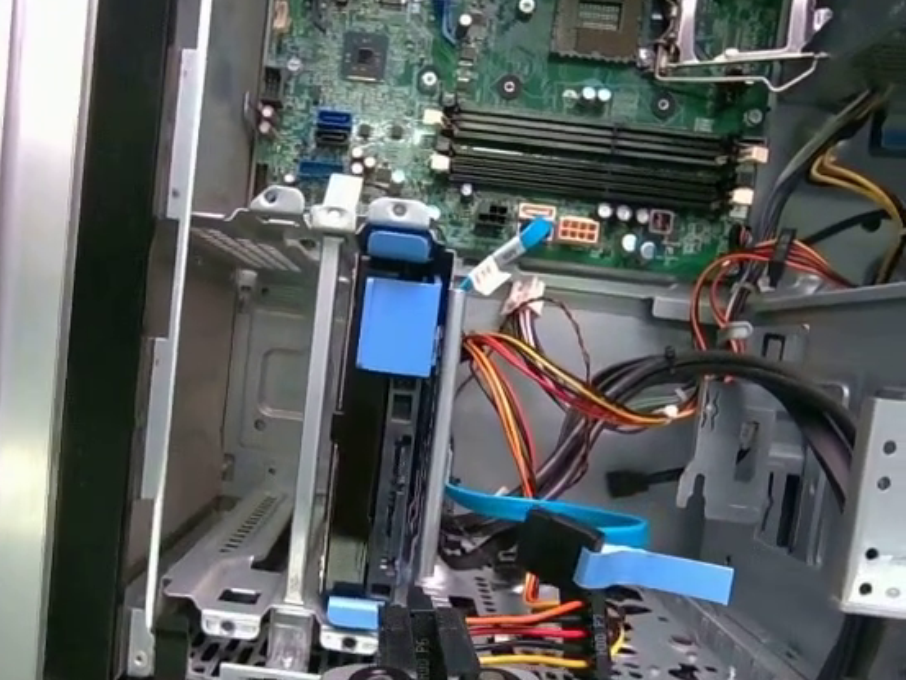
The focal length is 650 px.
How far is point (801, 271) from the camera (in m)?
0.276
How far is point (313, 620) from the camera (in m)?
0.192
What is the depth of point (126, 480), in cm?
17.2
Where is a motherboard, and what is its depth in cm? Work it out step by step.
Location: (497, 104)
Edge pixels: (260, 95), (759, 138)
Size in pixels = √((759 - 260)² + (138 - 95)²) = 501 px
Real size ≈ 23.7 cm
Depth = focal length × real size / size in pixels = 650 × 23.7 / 501 = 30.7 cm
